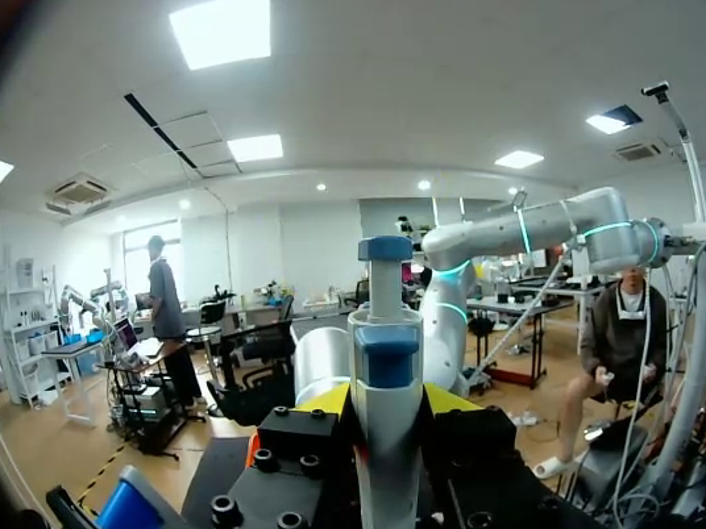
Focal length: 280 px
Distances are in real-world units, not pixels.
* **distance the spot at pixel [348, 91] to the spot at pixel [488, 196]:** 4.96 m
* **farther object (the spot at pixel [488, 196] | the spot at pixel [486, 70]):** The spot at pixel [488, 196]
* **the spot at pixel [348, 91] depth:** 2.05 m
* **closest between the spot at pixel [285, 159] and the spot at pixel [277, 132]:** The spot at pixel [277, 132]
* **range to the spot at pixel [418, 100]:** 2.22 m
* **depth at the spot at pixel [215, 265]:** 4.86 m
